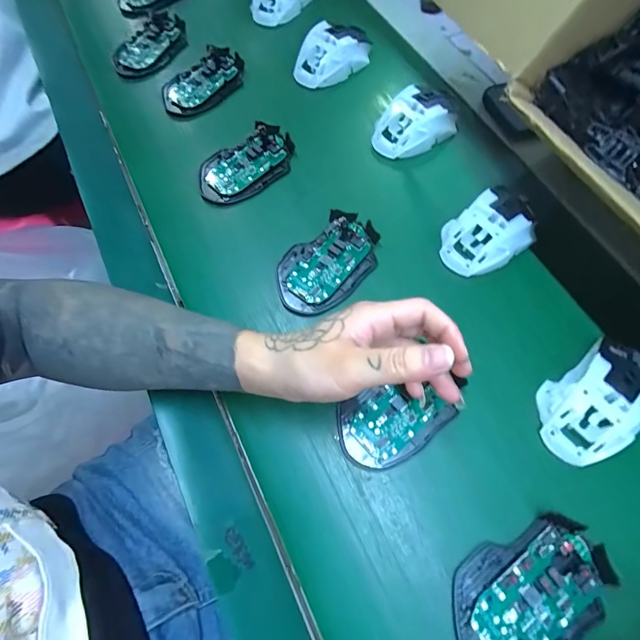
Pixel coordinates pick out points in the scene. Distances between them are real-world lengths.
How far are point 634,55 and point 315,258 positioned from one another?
29.7 cm

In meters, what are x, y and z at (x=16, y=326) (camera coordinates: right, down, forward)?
(-0.234, 0.005, 0.291)

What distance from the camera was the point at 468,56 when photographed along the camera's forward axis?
1.653 feet

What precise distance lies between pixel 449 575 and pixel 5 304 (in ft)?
1.261

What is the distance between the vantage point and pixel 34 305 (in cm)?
28.4

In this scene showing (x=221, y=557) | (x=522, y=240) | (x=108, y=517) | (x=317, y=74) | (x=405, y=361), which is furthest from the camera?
(x=317, y=74)

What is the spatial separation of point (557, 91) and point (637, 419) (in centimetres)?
26.2

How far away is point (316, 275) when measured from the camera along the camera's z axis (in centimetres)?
36.0

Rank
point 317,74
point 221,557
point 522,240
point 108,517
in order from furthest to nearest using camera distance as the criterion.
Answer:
1. point 317,74
2. point 108,517
3. point 522,240
4. point 221,557

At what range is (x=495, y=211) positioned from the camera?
35.9 centimetres

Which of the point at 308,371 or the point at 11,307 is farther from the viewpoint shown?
the point at 11,307

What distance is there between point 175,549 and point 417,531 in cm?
27.2

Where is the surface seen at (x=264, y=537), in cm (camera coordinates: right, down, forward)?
(-4.2, 16.5, 28.5)

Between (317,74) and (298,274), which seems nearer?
(298,274)

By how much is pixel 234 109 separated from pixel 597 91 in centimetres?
41.8

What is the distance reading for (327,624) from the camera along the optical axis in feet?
0.915

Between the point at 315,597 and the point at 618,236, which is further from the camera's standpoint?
the point at 618,236

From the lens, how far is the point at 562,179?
0.445 m

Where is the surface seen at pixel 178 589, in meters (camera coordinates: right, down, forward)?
(-0.137, 0.262, 0.365)

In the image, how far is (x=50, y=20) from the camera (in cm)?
64.3

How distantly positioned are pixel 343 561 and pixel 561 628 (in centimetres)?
15.0

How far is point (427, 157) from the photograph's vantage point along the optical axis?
44.4 centimetres

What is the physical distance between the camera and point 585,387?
0.965 feet
